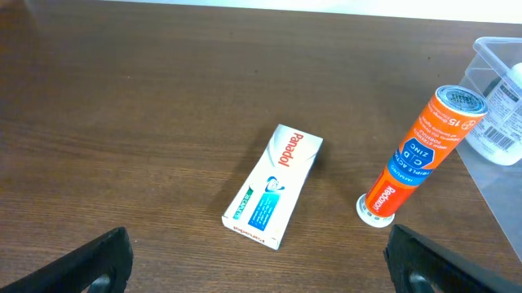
From fingertips to the white bottle, what's the distance, in m? Return JSON.
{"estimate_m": 0.287}
From fingertips to the white-and-blue Panadol box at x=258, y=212, what's the distance, in m? Return JSON.
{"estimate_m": 0.123}
